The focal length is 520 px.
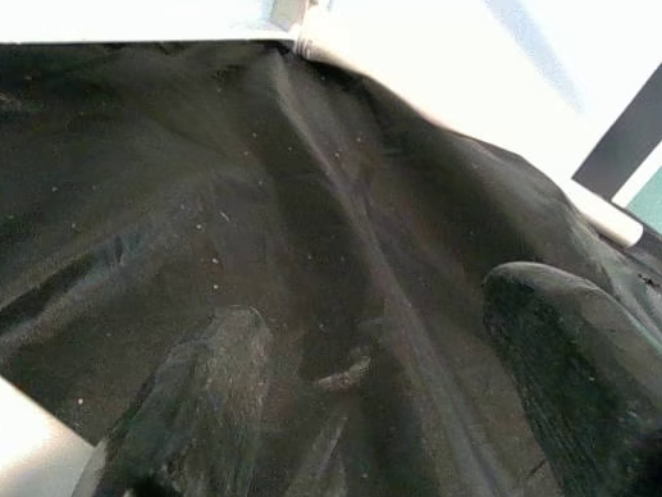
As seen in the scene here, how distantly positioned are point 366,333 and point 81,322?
0.091m

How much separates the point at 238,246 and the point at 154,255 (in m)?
0.033

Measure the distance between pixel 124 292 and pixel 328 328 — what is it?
0.222ft

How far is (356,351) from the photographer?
0.579ft

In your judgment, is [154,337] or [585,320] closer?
[585,320]

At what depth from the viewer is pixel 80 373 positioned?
0.131 metres

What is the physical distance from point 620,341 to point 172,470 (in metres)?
0.057

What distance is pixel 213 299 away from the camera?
17.2 cm

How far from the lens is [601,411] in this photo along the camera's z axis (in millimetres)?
65

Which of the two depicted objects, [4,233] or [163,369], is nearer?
[163,369]

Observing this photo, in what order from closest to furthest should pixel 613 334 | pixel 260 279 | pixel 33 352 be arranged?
1. pixel 613 334
2. pixel 33 352
3. pixel 260 279

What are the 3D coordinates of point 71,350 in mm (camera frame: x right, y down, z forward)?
(-68, 27, 135)

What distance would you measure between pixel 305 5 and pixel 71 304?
27.4 centimetres

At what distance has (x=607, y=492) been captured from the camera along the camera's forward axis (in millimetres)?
64

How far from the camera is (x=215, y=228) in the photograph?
0.194 meters

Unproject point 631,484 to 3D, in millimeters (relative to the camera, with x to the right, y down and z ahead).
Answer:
(35, 28, 61)

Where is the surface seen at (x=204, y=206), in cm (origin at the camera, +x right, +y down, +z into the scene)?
(-4.8, -1.6, 19.7)

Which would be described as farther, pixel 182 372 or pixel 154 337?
pixel 154 337

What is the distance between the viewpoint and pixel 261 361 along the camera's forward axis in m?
0.096

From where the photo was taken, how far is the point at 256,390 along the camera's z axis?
0.302 feet

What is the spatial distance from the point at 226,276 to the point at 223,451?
0.364 ft

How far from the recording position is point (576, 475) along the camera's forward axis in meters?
0.070

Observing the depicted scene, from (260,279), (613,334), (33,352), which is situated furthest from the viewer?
(260,279)
